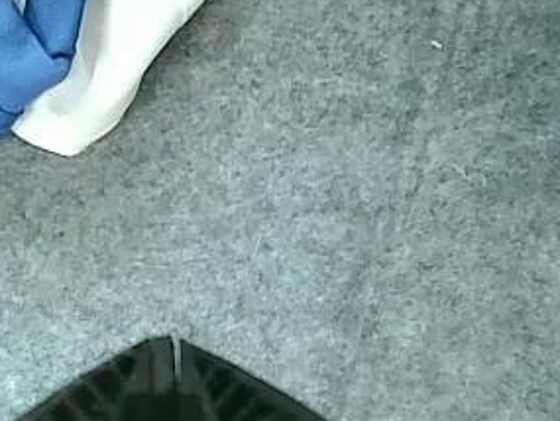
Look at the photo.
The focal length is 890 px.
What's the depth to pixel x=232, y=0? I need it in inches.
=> 10.1
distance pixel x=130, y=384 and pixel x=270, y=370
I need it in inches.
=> 5.9
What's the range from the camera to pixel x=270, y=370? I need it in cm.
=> 26.7
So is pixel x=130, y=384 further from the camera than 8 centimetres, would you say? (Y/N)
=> Y
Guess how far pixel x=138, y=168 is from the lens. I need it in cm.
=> 26.7
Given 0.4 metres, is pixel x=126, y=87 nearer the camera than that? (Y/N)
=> Y
